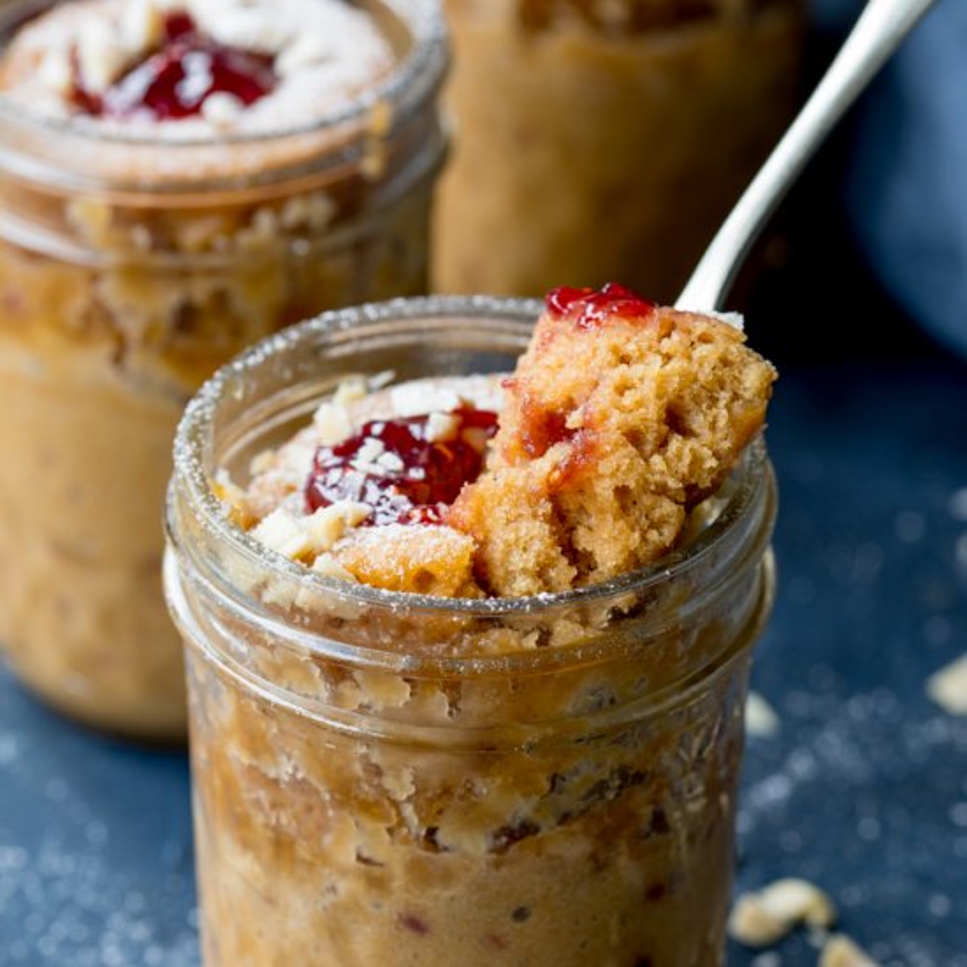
[request] Camera distance of the jar rim at <415, 602>?
[A] 15cm
[B] 32cm
[C] 7cm
[reply] B
[request] Measure the jar rim at <415, 602> for me, longest side.
[A] 6cm
[B] 14cm
[C] 3cm
[reply] A
[request] i need the depth for the red jam at <181, 78>
[A] 22cm
[B] 42cm
[reply] B
[request] Give the true size of the red jam at <181, 78> along its longest axis.
[reply] 3cm
